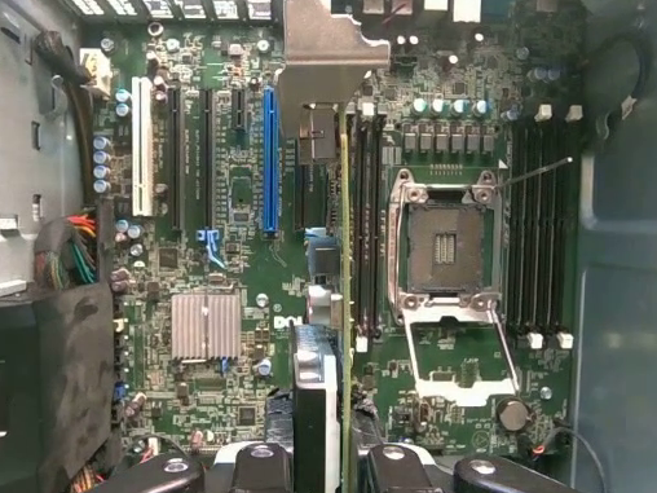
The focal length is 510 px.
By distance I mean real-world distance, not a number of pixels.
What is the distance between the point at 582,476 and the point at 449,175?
21.8cm

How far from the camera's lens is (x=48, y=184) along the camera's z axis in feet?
0.902

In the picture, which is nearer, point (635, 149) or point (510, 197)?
point (635, 149)

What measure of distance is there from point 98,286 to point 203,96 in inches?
5.34

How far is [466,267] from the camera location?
346 mm

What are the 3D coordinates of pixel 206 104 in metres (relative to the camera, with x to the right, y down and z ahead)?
(-0.078, -0.091, 0.323)

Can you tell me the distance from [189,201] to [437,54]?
188 mm

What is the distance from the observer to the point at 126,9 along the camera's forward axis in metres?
0.301

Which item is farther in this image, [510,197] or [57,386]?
[510,197]

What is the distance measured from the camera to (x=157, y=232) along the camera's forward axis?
12.84 inches

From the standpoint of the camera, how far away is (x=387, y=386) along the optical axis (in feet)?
1.135

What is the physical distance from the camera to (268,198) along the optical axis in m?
0.327

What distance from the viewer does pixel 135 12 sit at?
0.305 m

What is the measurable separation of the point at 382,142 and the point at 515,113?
90 mm

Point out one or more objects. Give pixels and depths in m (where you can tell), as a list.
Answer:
- open CPU socket (446, 243): 0.344 m
- motherboard (206, 392): 0.333 m
- gpu (318, 366)

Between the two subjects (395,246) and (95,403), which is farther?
(395,246)

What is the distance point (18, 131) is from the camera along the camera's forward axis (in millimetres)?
243

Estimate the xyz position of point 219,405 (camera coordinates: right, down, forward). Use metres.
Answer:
(-0.073, 0.107, 0.335)
